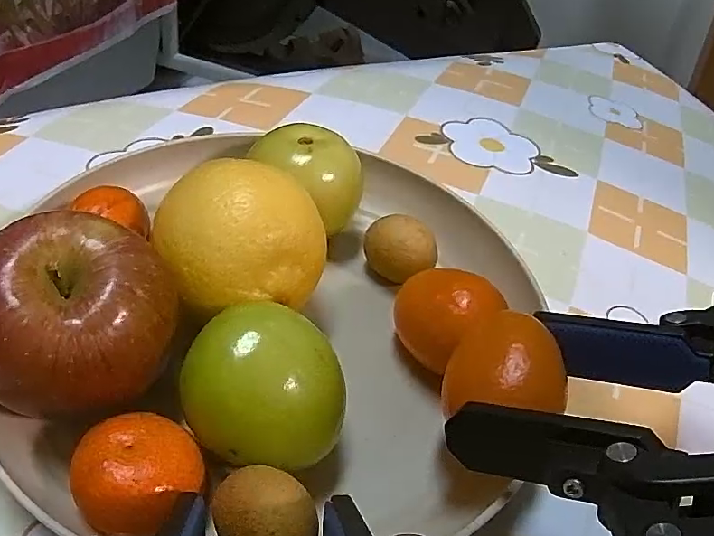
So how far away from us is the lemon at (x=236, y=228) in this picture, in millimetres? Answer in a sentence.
The lemon at (x=236, y=228) lies at roughly 198 mm from the camera.
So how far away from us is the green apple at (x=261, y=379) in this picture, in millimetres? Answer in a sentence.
The green apple at (x=261, y=379) lies at roughly 174 mm from the camera.
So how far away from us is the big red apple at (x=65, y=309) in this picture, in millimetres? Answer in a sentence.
The big red apple at (x=65, y=309) lies at roughly 174 mm from the camera.
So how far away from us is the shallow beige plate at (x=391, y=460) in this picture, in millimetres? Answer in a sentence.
The shallow beige plate at (x=391, y=460) lies at roughly 206 mm from the camera.
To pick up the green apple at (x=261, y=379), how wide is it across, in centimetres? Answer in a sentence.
The span of the green apple at (x=261, y=379) from edge to edge is 4.5 cm.
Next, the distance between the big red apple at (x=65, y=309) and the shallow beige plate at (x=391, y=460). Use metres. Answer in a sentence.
distance from the big red apple at (x=65, y=309) to the shallow beige plate at (x=391, y=460) is roughly 0.108 m
